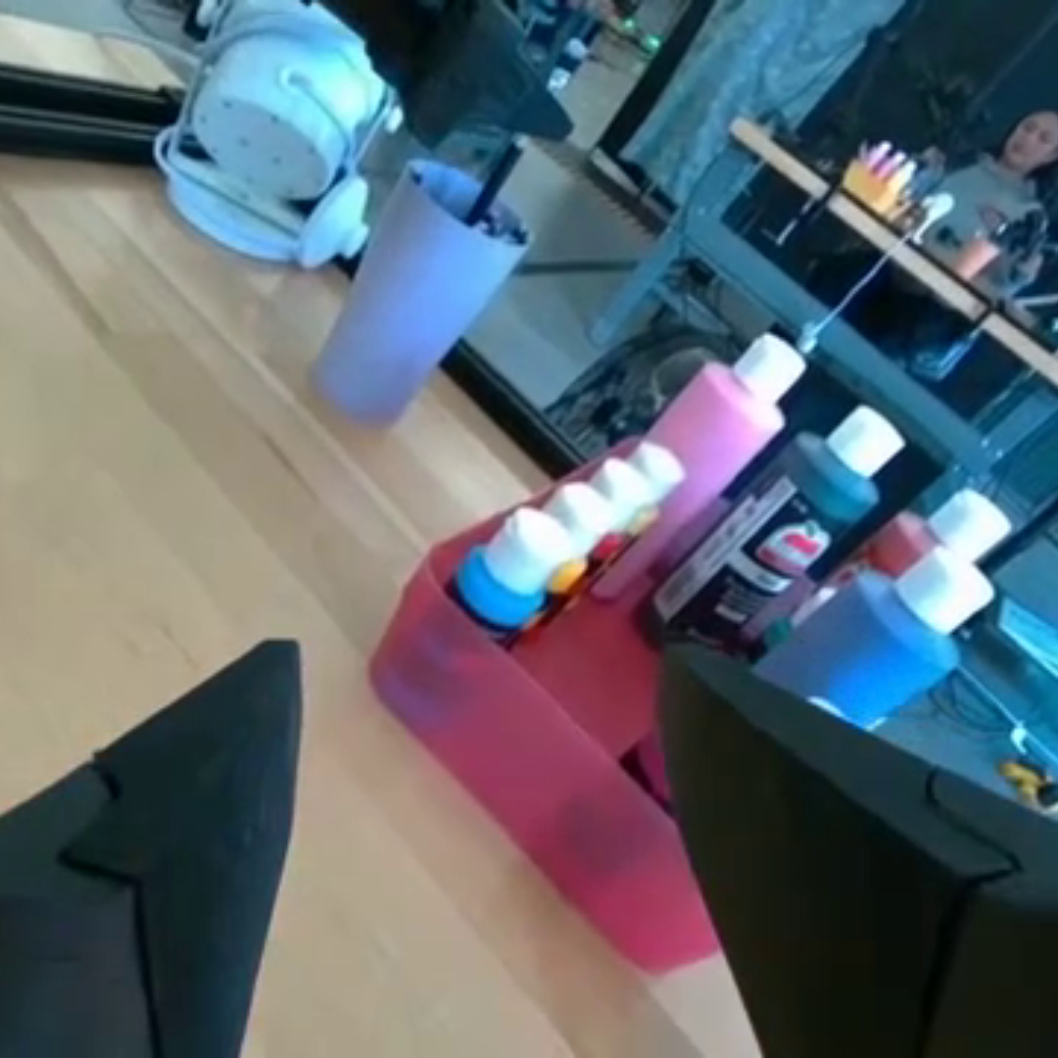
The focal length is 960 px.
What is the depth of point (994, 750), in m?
2.573
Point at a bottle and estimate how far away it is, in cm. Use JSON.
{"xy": [865, 656], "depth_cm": 37.1}
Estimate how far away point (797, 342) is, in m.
2.870
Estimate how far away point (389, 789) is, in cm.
36.9
